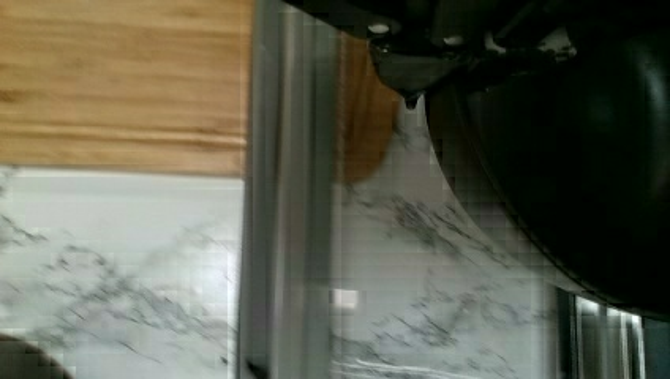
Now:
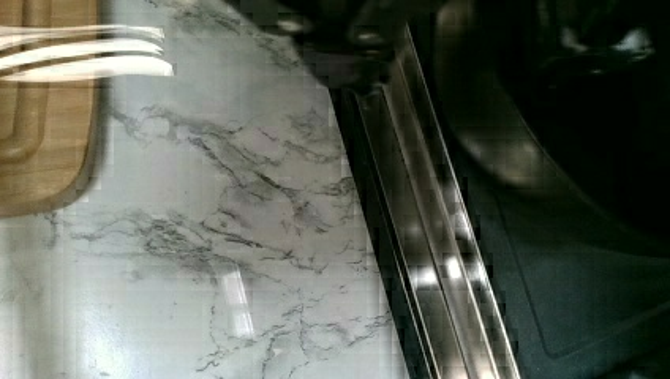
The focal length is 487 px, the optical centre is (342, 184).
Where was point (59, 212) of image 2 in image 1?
[353, 185]
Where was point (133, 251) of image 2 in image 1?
[390, 220]
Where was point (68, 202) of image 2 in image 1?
[360, 181]
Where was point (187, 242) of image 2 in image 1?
[422, 222]
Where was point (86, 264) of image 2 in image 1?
[362, 220]
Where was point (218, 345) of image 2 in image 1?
[428, 293]
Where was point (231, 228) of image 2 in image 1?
[452, 220]
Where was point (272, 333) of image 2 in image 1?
[464, 298]
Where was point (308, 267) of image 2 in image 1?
[499, 261]
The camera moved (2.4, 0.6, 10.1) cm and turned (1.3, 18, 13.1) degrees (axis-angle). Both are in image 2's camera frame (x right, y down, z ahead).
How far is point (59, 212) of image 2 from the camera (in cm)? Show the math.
In image 1: (353, 185)
Lens distortion: small
Without the rotation = (353, 185) rotated by (-1.3, -18, -13.1) degrees = (198, 212)
Parallax in x = 198 - 59 = 139 px
Pixels from centre = 198 - 342 = -144 px
Depth = (focal length · move right - pixels from centre · move ahead) / parallax = (487 · 2.4 - (-144) · 10.1) / 139 = (1168.8 - (-1454.4)) / 139 = 2623.2 / 139 = 18.9 cm
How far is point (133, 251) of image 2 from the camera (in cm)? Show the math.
In image 1: (390, 220)
Lens distortion: small
Without the rotation = (390, 220) rotated by (-1.3, -18, -13.1) degrees = (245, 238)
Parallax in x = 245 - 133 = 112 px
Pixels from centre = 245 - 342 = -97 px
Depth = (focal length · move right - pixels from centre · move ahead) / parallax = (487 · 2.4 - (-97) · 10.1) / 112 = (1168.8 - (-979.7)) / 112 = 2148.5 / 112 = 19.2 cm
